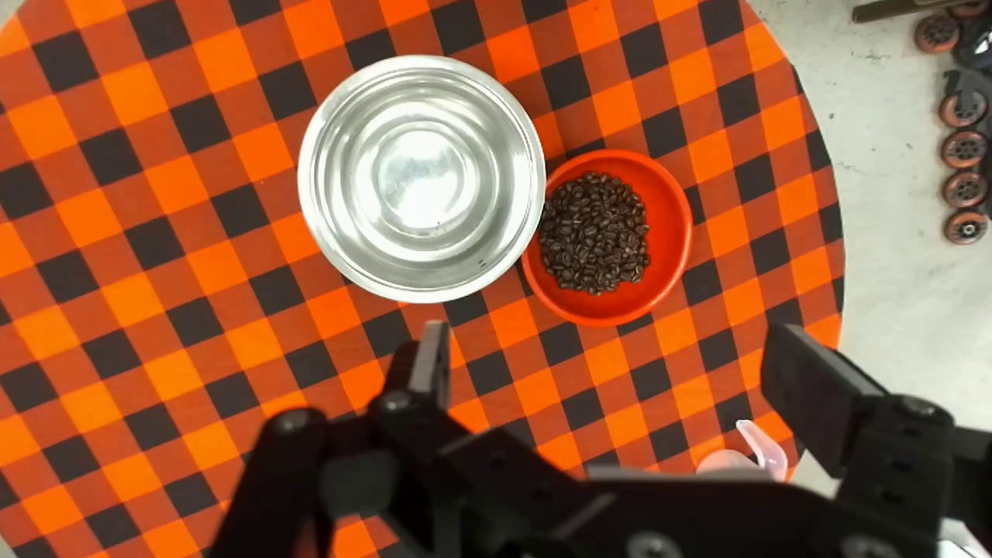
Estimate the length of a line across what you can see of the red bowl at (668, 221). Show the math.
Real span ≈ 16.5 cm
Edge pixels: (583, 324), (640, 153)
Span in pixels = √((640 - 583)² + (324 - 153)²) = 180 px
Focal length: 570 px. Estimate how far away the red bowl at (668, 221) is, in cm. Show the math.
Depth = focal length · real span / span in pixels = 570 · 16.5 / 180 = 52.2 cm
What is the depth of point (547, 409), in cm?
60.2
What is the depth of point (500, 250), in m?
0.458
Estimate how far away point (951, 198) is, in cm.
145.3
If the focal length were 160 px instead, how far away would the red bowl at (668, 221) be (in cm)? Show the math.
Depth = focal length · real span / span in pixels = 160 · 16.5 / 180 = 14.7 cm
